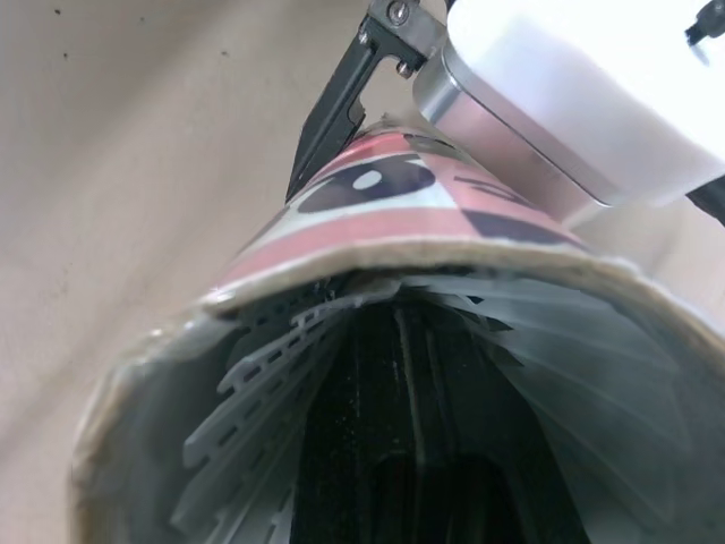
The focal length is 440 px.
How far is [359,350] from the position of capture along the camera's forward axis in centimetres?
6.6

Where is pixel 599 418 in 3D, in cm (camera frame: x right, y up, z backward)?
(3.3, -2.1, -6.3)

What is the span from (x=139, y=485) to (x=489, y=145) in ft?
0.222

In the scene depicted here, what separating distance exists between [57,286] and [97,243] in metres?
0.020

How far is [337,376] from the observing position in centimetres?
6.4

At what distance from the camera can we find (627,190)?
0.213 ft

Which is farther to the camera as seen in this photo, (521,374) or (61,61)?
(61,61)

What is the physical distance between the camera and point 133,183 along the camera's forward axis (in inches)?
6.28

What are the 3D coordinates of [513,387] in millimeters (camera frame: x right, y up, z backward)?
(21, -16, -64)

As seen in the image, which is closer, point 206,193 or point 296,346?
point 296,346

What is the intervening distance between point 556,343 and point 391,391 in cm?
2.5

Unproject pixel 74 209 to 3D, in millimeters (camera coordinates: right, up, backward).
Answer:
(-102, 23, -154)

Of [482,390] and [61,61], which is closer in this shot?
[482,390]

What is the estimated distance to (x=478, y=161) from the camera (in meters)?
0.074

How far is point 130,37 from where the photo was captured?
159 millimetres

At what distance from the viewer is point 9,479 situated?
148mm

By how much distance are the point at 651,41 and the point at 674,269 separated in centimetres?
21.6

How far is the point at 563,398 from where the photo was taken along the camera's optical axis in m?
0.065

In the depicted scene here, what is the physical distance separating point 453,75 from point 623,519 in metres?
0.068

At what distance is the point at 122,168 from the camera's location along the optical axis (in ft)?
0.520

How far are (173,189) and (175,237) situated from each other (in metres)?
0.018
